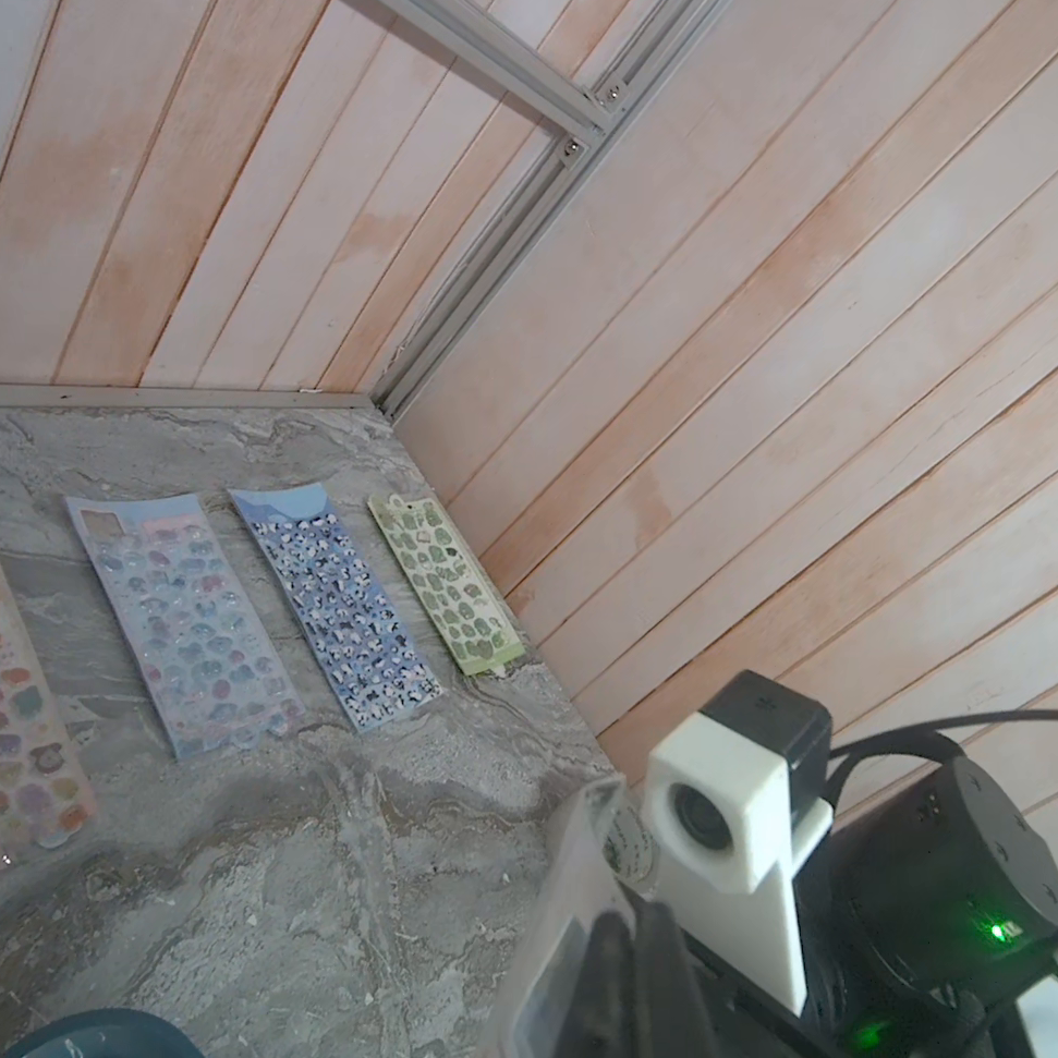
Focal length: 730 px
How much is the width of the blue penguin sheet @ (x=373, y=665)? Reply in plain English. The blue penguin sheet @ (x=373, y=665): about 7.4 centimetres.
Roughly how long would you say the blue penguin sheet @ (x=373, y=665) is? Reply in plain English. 21.3 centimetres or so.
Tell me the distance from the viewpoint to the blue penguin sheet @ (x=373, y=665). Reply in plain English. The blue penguin sheet @ (x=373, y=665) sits about 60.0 centimetres away.
